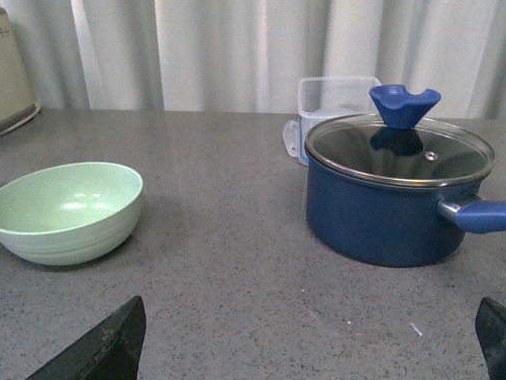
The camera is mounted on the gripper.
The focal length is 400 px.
For alignment with the green bowl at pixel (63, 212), the direction of travel is left.
Looking through the camera, the green bowl is about forty-one centimetres away.
